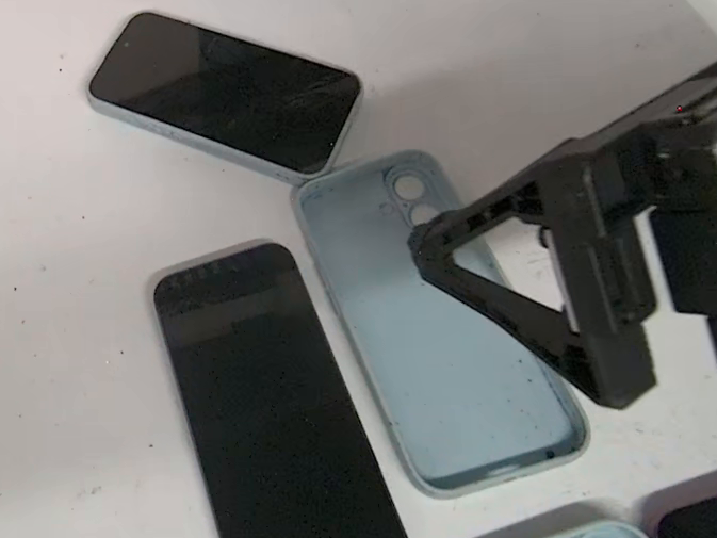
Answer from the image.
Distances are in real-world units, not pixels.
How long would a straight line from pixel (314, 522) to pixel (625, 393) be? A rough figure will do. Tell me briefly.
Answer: Around 136 millimeters, point to point.
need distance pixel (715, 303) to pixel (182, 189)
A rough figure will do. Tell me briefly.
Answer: The distance is about 245 millimeters.
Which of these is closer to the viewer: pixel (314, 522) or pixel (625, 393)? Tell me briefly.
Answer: That's pixel (625, 393).
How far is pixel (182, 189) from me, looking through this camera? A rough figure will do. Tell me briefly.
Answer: Around 383 millimeters.
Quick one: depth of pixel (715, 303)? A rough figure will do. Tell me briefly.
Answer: Looks like 219 millimeters.
